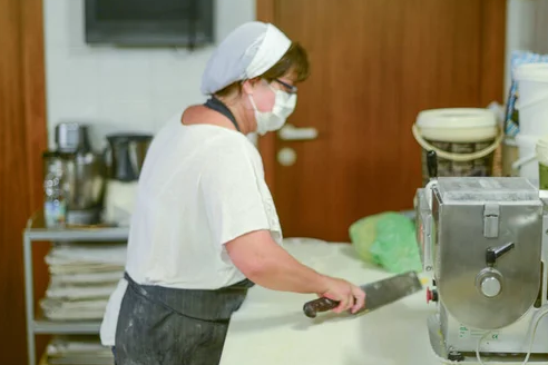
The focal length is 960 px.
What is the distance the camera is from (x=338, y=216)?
3880 millimetres

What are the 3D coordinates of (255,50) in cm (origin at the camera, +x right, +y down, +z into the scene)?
(-4, -32, 230)

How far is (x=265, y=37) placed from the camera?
7.59 feet

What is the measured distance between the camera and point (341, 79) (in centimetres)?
378

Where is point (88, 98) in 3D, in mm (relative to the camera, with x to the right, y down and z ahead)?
(-718, -326, 3740)

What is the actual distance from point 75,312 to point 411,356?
5.50ft

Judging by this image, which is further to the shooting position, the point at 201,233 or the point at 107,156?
the point at 107,156

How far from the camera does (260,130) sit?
246 cm

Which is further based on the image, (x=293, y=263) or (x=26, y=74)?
(x=26, y=74)

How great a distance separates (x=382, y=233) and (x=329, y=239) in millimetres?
1118

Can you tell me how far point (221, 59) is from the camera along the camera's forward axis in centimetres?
233

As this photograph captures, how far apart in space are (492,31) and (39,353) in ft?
7.26

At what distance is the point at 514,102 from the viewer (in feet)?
8.95

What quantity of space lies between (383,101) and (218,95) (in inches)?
60.5

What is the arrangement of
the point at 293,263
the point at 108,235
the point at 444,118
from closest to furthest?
the point at 293,263 → the point at 444,118 → the point at 108,235

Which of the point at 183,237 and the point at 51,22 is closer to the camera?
the point at 183,237

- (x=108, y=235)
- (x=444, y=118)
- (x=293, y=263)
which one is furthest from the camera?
(x=108, y=235)

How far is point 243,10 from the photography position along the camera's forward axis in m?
3.67

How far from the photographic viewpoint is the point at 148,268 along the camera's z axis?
7.47ft

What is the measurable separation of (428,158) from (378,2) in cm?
136

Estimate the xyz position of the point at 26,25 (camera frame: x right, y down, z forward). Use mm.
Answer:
(-943, -599, 3673)

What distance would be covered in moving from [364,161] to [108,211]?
1051mm

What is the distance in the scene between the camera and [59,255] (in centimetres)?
337
